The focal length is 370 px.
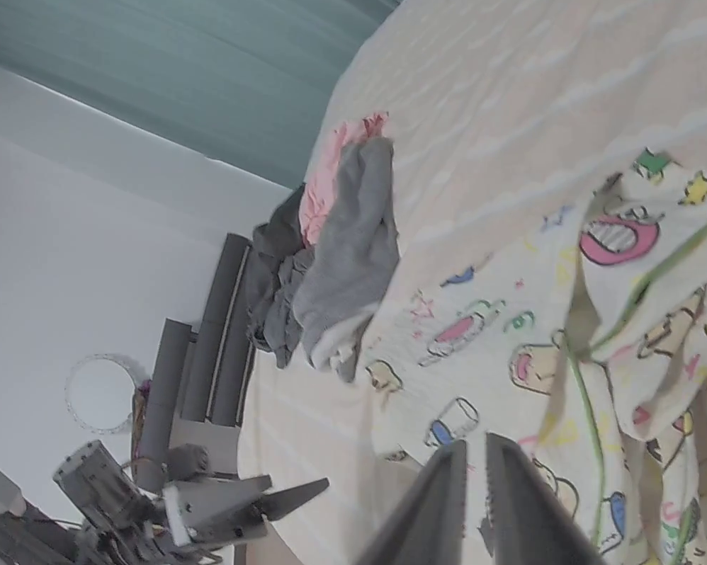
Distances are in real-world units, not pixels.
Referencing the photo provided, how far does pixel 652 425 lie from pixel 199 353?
8.006ft

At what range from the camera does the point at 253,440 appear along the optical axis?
871 millimetres

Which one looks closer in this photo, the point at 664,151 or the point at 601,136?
the point at 664,151

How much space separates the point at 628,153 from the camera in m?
0.190

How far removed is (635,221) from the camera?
0.142 meters

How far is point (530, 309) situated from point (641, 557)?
5.57 inches

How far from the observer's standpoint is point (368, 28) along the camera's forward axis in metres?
1.379

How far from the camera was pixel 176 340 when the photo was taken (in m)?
2.250

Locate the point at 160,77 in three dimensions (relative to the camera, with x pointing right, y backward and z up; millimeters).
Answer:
(-1139, -1850, 1082)

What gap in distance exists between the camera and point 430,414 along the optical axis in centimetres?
22.8

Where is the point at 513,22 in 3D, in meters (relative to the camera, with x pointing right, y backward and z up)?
(0.186, -0.370, 0.336)

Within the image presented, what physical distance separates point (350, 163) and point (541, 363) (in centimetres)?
50.1

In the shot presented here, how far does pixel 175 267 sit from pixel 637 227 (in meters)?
2.620

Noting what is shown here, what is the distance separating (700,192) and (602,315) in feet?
0.270

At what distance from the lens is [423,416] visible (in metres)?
0.231

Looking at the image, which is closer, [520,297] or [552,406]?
[552,406]

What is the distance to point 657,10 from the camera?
176 mm

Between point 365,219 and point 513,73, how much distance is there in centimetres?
26.9

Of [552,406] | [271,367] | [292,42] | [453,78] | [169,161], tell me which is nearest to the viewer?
[552,406]

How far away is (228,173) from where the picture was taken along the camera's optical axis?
8.349ft

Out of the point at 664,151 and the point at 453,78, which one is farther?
the point at 453,78

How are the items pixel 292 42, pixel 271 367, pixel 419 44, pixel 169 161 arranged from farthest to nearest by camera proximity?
1. pixel 169 161
2. pixel 292 42
3. pixel 271 367
4. pixel 419 44

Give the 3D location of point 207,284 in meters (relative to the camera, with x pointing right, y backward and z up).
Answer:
(-0.979, -2.486, -0.020)
